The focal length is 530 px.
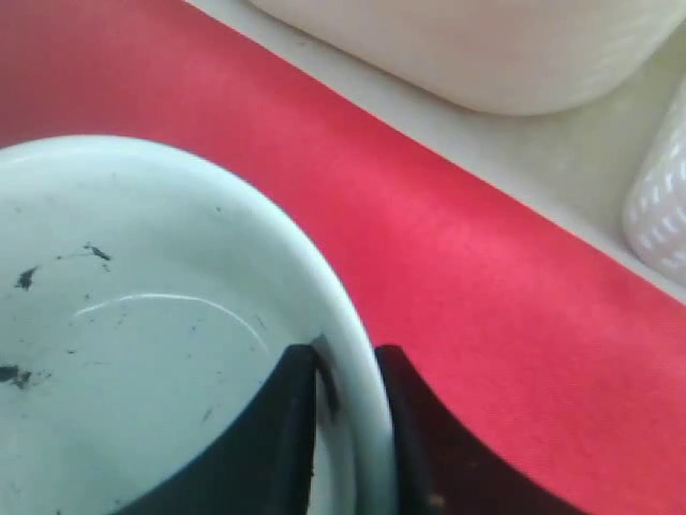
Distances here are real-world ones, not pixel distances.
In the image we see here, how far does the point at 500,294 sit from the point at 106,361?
0.336 feet

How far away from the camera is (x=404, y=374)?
101 millimetres

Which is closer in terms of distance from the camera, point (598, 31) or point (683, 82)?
point (598, 31)

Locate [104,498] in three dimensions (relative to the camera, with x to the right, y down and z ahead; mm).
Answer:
(-56, 62, 127)

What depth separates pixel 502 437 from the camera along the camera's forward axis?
13.2 centimetres

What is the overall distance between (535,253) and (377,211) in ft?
0.14

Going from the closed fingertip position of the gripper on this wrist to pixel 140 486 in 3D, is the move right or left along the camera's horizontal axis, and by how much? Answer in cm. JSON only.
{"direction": "left", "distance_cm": 4.9}

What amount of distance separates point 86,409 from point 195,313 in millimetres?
35

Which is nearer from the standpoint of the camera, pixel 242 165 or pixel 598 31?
pixel 598 31

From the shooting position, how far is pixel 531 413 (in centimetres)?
13.3

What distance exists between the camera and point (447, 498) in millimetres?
64

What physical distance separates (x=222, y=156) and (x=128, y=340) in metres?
0.06

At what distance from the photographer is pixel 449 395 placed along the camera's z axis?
135 mm

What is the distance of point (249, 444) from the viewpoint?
7.7 centimetres

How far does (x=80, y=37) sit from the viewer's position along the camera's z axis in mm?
170

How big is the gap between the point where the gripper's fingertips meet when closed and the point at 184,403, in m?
0.04

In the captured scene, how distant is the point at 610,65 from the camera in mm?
137

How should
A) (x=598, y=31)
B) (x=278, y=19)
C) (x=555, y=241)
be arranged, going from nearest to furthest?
(x=598, y=31), (x=555, y=241), (x=278, y=19)

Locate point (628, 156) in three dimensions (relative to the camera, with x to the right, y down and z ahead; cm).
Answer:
(8.5, -2.4, 15.7)

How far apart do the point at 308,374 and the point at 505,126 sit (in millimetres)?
103

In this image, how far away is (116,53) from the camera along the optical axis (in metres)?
0.17

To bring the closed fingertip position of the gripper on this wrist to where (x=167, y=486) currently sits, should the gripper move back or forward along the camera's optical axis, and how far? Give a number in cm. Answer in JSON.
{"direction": "back", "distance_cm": 5.4}

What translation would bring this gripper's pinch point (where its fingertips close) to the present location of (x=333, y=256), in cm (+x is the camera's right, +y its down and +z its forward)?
(-0.3, -2.8, 2.6)

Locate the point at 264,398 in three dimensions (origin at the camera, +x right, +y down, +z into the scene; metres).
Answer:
(-0.013, 0.027, 0.091)

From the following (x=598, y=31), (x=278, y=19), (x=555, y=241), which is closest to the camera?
(x=598, y=31)

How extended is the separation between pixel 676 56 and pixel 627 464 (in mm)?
121
